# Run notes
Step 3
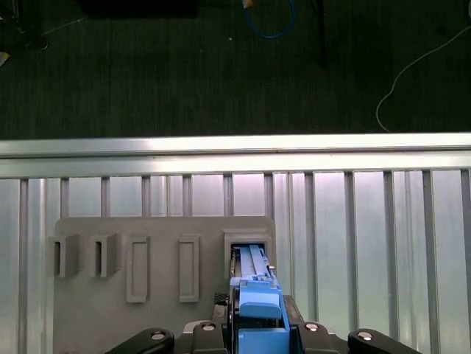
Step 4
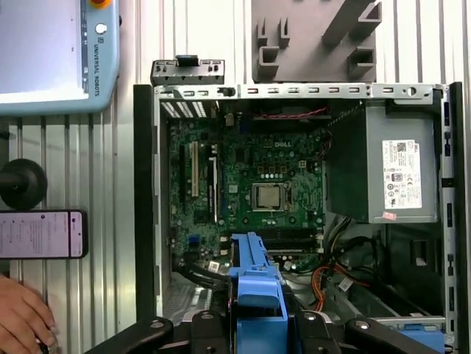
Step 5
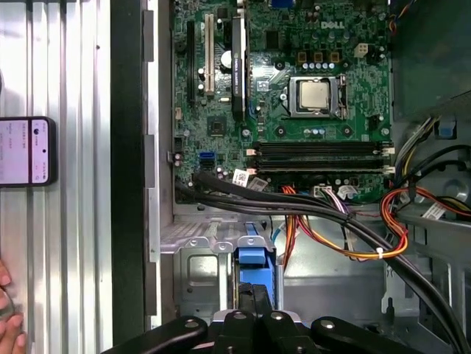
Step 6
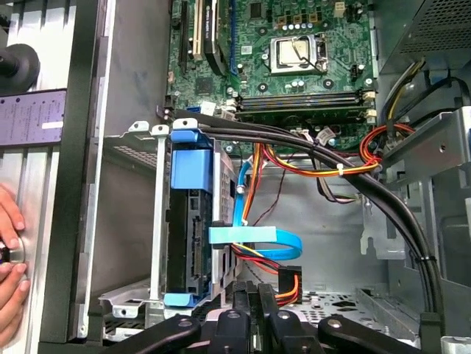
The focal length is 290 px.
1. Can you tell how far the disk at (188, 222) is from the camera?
19.3cm
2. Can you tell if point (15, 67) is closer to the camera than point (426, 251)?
no
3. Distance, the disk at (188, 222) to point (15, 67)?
41.5cm
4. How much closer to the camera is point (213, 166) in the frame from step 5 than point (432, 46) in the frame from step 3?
83.7cm
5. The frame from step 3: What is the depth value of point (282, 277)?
28.1cm
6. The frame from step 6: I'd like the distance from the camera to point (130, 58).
28.7cm
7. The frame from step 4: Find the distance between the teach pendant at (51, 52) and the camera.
45.0cm
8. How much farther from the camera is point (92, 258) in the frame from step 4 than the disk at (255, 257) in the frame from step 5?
29.9cm
